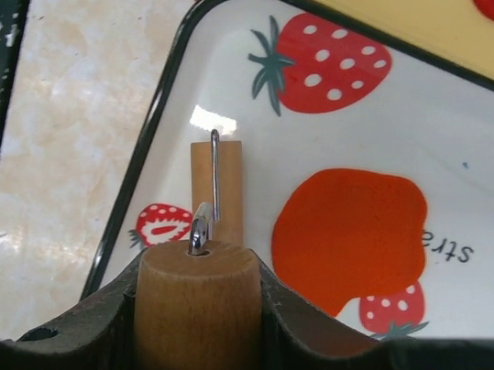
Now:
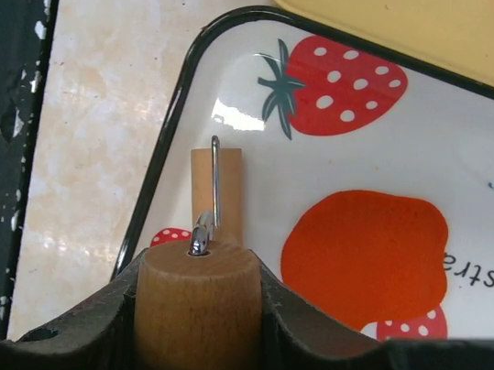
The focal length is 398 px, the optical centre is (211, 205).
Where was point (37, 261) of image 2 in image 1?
[7, 225]
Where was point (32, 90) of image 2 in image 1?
[8, 44]
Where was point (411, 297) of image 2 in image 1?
[386, 272]
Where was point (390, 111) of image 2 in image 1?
[375, 90]
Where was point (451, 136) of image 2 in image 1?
[430, 114]
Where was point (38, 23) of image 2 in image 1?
out of view
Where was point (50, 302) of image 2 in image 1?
[19, 270]
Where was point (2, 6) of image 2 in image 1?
out of view
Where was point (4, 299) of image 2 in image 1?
out of view
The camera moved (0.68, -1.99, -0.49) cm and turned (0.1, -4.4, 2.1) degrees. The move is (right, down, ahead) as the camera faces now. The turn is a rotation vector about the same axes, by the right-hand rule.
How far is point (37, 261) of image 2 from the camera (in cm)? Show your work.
Match in image 1: (7, 225)
Lens distortion: small
With the camera's turn undone = (7, 225) rotated by (-0.1, 4.4, -2.1) degrees = (45, 232)
Shift in y = 232 - 261 = -29 px
Pixels from centre = 232 - 205 = 27 px
Depth = (focal length * move down - pixels from centre * move ahead) / shift = (398 * (-1.99) - 27 * (-0.49)) / (-29) = (-792.02 - (-13.23)) / (-29) = -778.79 / (-29) = 26.9 cm
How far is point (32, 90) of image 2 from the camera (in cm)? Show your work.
Match in image 1: (8, 44)
Lens distortion: small
With the camera's turn undone = (8, 44) rotated by (-0.1, 4.4, -2.1) degrees = (40, 57)
Shift in y = 57 - 90 = -33 px
Pixels from centre = 57 - 205 = -148 px
Depth = (focal length * move down - pixels from centre * move ahead) / shift = (398 * (-1.99) - (-148) * (-0.49)) / (-33) = (-792.02 - 72.52) / (-33) = -864.54 / (-33) = 26.2 cm
